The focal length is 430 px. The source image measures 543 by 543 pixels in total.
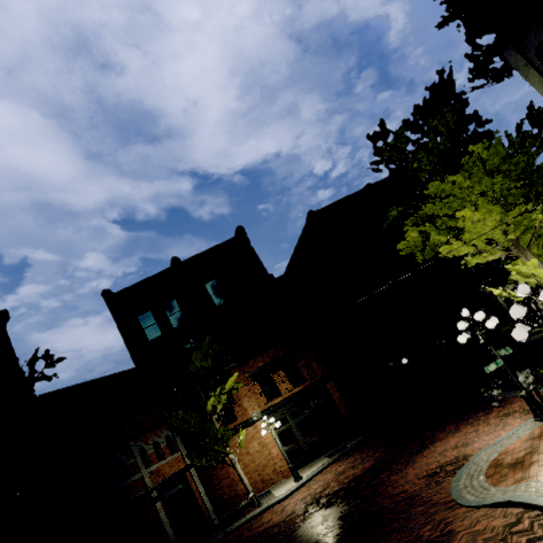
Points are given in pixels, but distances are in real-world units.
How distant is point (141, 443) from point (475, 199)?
774 inches

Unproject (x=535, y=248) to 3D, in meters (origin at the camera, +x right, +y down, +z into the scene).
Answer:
(7.99, -0.68, 14.44)

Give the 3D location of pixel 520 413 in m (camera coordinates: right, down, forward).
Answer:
(8.17, 4.79, 15.44)

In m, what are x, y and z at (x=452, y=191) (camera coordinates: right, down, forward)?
(5.17, -2.35, 13.46)

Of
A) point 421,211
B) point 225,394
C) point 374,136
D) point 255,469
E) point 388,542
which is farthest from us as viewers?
point 255,469

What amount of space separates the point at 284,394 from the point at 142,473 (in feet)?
31.9

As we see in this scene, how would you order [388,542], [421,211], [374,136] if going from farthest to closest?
[374,136], [421,211], [388,542]

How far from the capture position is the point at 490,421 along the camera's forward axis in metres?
16.3

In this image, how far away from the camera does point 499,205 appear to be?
12561 millimetres

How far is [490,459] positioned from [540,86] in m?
9.83

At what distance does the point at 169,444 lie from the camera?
24.1 metres

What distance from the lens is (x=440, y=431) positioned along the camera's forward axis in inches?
730

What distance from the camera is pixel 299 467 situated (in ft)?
83.7

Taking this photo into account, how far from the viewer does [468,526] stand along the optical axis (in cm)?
969

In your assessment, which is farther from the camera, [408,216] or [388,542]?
[408,216]

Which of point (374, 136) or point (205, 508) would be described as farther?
point (205, 508)

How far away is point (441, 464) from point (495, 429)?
2.24 meters

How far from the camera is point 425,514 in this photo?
11405mm

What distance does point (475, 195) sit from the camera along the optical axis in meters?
13.1

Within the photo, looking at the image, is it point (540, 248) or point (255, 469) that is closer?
point (540, 248)

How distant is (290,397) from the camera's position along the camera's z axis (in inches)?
1043

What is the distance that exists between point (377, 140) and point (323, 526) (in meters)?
13.1

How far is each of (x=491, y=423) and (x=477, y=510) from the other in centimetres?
661
